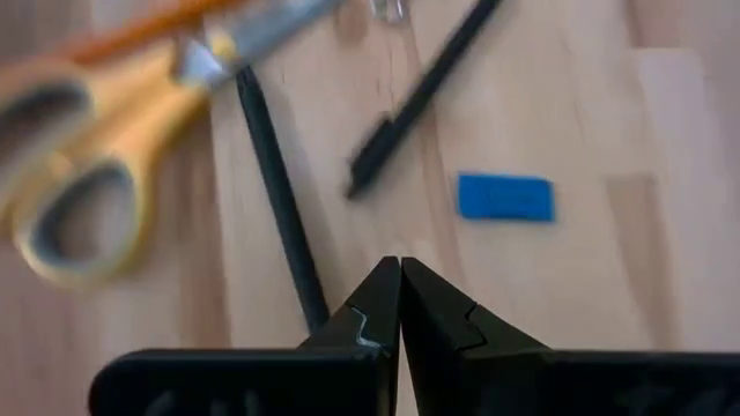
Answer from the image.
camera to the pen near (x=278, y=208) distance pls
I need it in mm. 149 mm
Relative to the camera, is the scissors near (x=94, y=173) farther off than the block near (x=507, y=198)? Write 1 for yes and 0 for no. 0
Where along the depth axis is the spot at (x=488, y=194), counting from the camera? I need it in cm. 16.5 cm
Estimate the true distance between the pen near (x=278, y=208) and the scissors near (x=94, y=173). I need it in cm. 6.8 cm
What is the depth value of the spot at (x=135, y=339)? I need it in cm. 13.6 cm
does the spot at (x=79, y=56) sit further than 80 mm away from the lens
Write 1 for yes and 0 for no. 1
